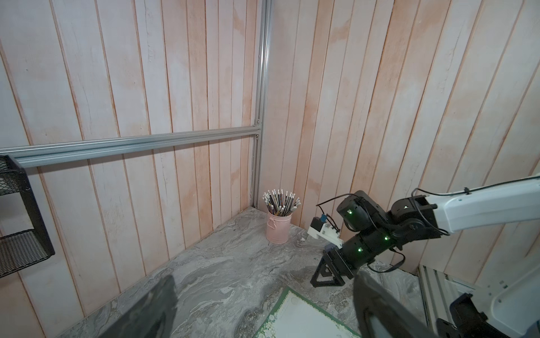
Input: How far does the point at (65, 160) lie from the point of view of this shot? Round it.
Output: around 36 cm
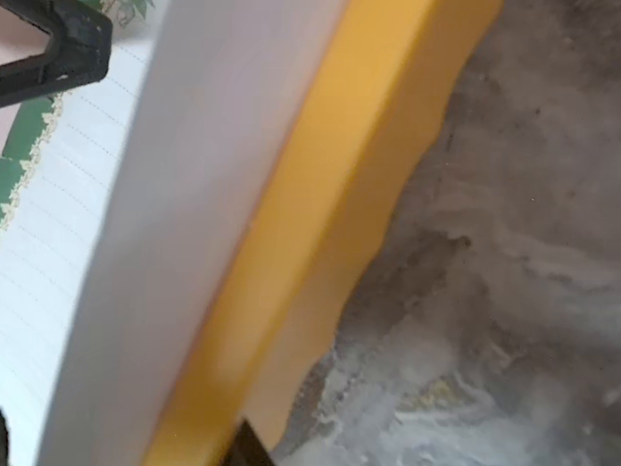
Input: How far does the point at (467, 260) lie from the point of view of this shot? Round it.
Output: around 14 cm
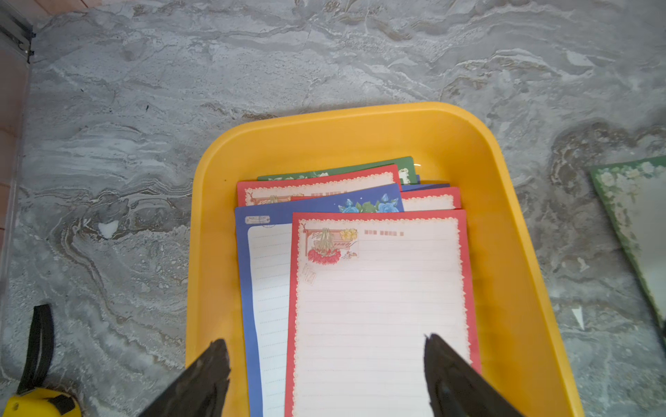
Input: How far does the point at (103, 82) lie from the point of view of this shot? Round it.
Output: around 29 cm
